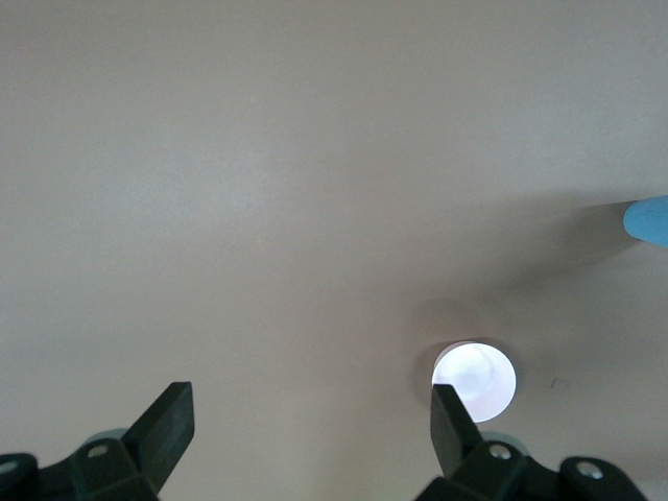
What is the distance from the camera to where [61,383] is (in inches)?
25.49

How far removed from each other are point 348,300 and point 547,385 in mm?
332

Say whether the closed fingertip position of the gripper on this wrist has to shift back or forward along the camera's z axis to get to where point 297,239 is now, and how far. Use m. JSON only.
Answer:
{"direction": "forward", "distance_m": 0.436}

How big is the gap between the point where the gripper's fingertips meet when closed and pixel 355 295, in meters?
0.45

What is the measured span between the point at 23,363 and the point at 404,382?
0.61 m

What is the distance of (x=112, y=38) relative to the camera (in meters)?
0.57

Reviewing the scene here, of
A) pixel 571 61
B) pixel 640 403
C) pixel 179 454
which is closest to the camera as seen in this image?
pixel 179 454

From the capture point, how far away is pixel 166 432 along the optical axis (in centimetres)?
13.0

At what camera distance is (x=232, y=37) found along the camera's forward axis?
56.7 cm

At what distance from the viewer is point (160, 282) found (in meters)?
0.62

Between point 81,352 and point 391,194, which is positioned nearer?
point 391,194

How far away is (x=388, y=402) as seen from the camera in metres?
0.63

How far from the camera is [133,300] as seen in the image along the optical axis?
0.62 m

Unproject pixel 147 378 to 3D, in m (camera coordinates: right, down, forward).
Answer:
(-0.302, 0.196, 0.640)

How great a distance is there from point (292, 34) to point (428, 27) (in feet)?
0.62

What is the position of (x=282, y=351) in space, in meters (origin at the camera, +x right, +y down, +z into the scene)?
(-0.085, 0.148, 0.624)

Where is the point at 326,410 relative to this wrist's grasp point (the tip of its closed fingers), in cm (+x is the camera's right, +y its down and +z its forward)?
(-0.7, 18.2, 46.9)

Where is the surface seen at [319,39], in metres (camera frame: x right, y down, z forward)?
(-0.024, -0.302, 0.562)

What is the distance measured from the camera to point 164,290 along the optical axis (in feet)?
2.03

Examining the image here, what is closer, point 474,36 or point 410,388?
point 474,36

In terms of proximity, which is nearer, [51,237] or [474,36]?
[474,36]

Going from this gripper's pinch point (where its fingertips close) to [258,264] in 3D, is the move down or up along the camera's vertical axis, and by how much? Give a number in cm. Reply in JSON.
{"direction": "up", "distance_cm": 4.8}

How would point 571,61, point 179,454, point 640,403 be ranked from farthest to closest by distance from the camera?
point 640,403
point 571,61
point 179,454

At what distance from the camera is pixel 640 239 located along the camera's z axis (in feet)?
1.89

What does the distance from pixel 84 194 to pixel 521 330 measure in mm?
689

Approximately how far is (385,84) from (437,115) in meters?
0.09

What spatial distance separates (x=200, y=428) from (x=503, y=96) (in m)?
0.68
